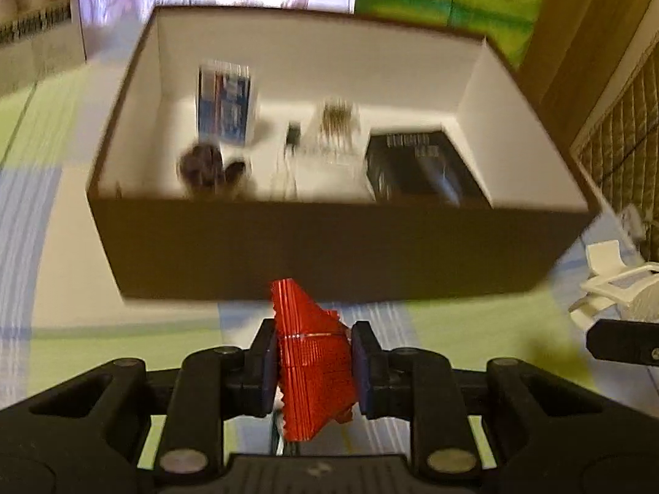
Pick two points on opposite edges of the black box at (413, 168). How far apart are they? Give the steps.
Physical span ~ 9.2 cm
Edge pixels: (367, 171), (466, 166)
Span in the image = sqrt((466 - 367)**2 + (171 - 166)**2) = 99 px
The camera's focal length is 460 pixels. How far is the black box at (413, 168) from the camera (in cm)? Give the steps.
Depth = focal length * physical span / span in the image = 460 * 9.2 / 99 = 42.7 cm
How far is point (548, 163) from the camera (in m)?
0.35
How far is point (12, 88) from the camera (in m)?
0.43
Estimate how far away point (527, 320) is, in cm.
36.3
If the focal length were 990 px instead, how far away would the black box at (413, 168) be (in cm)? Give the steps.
Depth = focal length * physical span / span in the image = 990 * 9.2 / 99 = 92.0 cm
